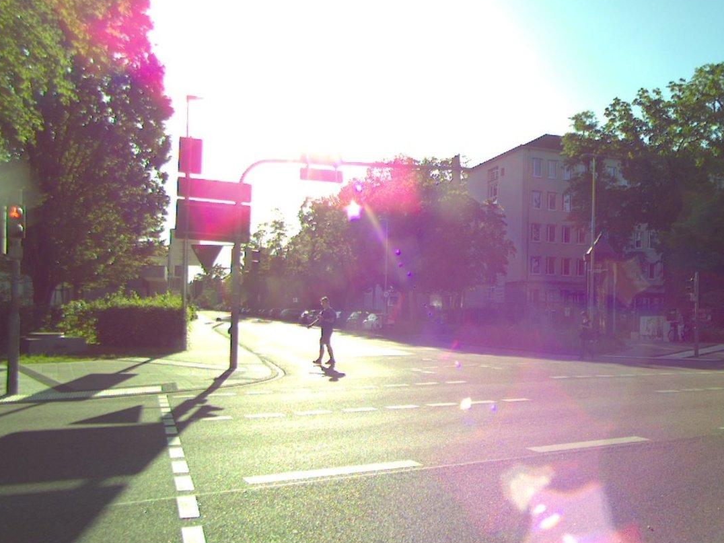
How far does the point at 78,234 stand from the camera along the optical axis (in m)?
28.7

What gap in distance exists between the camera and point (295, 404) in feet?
30.2

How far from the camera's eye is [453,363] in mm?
16820

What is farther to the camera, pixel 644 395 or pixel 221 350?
pixel 221 350

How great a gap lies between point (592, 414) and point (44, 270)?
23152mm

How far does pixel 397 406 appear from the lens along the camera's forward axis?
30.1ft

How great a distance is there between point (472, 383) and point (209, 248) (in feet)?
28.7

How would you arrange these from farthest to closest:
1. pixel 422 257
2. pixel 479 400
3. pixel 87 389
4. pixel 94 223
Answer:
pixel 422 257 > pixel 94 223 > pixel 87 389 > pixel 479 400

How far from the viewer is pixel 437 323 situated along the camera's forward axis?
4836 centimetres

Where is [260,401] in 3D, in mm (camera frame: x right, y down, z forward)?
(-1470, 1834, 9820)

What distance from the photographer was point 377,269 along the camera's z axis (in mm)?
68836

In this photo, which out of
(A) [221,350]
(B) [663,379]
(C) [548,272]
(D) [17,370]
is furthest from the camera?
(C) [548,272]

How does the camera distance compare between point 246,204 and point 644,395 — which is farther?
point 246,204

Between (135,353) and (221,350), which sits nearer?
(135,353)

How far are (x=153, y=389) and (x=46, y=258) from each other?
657 inches

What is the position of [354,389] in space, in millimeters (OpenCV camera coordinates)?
(-123, 1991, 11607)

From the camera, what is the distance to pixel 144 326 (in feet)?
76.3

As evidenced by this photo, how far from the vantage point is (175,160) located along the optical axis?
1769cm

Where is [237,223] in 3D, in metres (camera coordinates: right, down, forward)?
(-3.26, -1.21, 17.91)

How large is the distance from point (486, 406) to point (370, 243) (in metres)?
59.1

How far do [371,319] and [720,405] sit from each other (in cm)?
4537

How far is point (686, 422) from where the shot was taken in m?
7.49

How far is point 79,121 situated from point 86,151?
5454 mm
